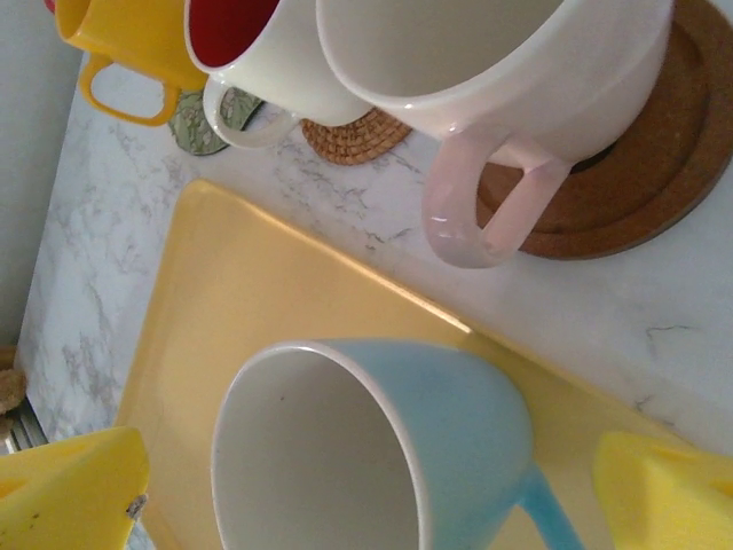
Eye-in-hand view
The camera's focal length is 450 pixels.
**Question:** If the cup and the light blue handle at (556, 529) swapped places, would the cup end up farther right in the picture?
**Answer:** yes

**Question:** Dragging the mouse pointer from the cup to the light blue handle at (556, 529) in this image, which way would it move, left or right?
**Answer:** right

